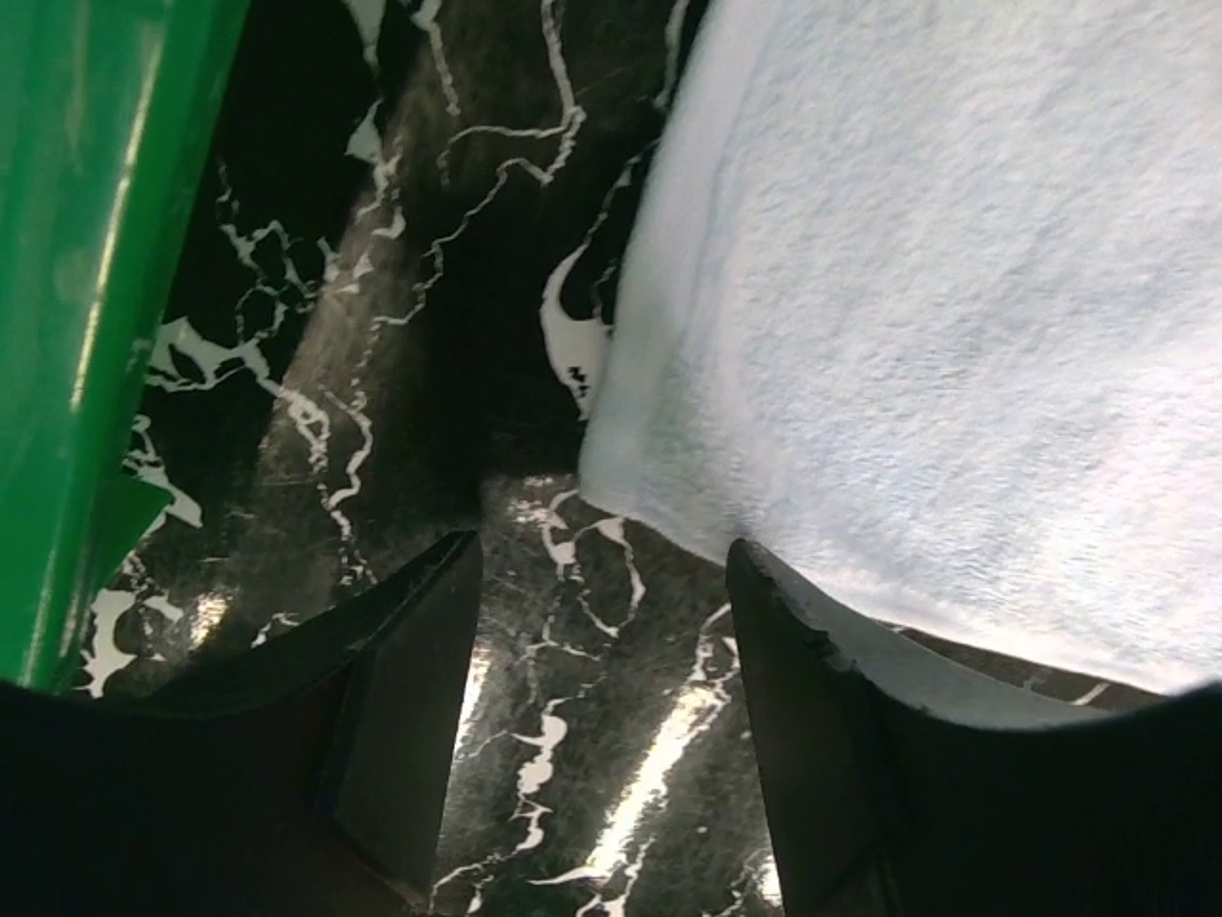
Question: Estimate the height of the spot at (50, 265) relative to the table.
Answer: roughly 6.3 cm

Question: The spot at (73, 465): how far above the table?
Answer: roughly 6.1 cm

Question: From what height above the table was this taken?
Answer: roughly 13.7 cm

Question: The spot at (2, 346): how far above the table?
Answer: roughly 6.3 cm

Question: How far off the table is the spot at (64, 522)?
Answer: roughly 6.1 cm

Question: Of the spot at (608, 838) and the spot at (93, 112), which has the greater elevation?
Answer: the spot at (93, 112)

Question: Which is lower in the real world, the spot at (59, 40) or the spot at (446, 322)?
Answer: the spot at (446, 322)

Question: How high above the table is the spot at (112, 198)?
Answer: roughly 6.3 cm

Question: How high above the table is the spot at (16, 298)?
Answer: roughly 6.3 cm

